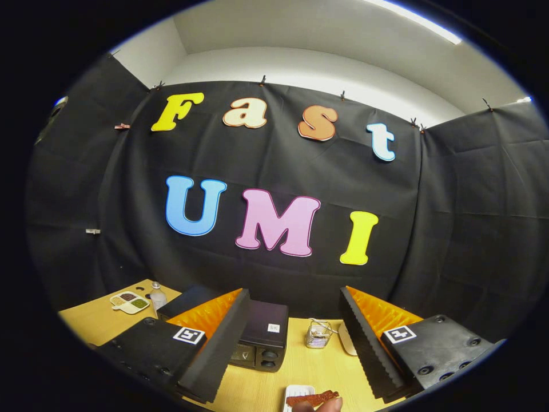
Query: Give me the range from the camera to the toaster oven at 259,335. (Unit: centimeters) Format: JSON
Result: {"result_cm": 33.3}
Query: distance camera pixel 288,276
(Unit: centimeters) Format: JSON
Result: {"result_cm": 80.9}
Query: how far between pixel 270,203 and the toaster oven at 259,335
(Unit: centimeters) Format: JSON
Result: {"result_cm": 61.0}
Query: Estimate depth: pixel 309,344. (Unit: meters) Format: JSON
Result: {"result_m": 0.452}
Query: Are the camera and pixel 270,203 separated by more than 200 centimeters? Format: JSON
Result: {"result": false}
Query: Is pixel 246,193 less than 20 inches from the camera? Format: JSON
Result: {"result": false}
